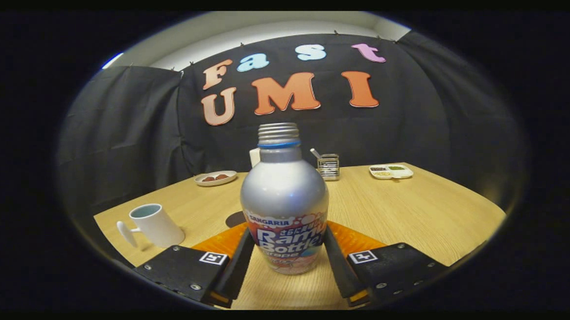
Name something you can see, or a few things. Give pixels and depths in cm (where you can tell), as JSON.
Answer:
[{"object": "cup", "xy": [154, 224], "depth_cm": 18.9}, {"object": "bottle", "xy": [285, 205], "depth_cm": 9.1}, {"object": "bench", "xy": [422, 209]}]

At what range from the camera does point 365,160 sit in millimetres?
857

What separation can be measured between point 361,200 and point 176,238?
0.424 metres

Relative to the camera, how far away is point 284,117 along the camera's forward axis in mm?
916

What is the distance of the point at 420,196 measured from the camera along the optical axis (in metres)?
0.294

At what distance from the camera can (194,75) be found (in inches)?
39.14

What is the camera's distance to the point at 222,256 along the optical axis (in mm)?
71

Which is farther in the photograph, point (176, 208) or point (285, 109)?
point (285, 109)

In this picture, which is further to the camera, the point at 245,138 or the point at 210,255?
the point at 245,138

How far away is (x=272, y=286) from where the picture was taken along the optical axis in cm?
13.1

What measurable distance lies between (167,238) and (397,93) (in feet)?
4.012

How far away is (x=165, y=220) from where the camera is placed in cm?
21.9

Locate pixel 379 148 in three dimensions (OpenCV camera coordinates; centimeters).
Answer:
(55.7, -8.2, 82.7)

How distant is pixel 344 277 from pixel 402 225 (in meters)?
0.244

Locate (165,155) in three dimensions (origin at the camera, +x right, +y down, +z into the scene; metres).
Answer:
(-0.814, -0.046, 0.872)

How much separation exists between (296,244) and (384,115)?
96.2cm

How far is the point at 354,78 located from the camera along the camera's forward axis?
76.7 cm

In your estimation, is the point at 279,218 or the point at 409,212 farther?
the point at 409,212
